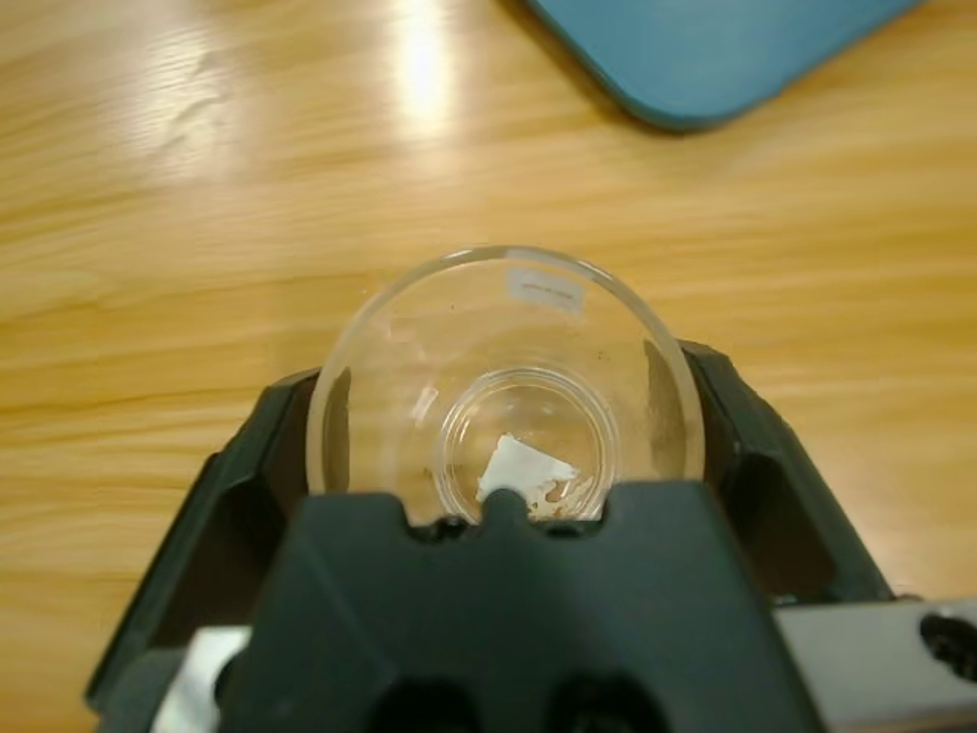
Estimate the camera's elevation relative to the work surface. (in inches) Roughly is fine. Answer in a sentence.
The camera is 6 inches above the work surface.

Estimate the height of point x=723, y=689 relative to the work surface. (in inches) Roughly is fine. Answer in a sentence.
Relative to the work surface, the height of point x=723, y=689 is 5 inches.

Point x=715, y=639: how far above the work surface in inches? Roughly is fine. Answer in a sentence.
Relative to the work surface, the height of point x=715, y=639 is 5 inches.

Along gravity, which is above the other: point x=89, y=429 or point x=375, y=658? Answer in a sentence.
The one that's higher is point x=375, y=658.

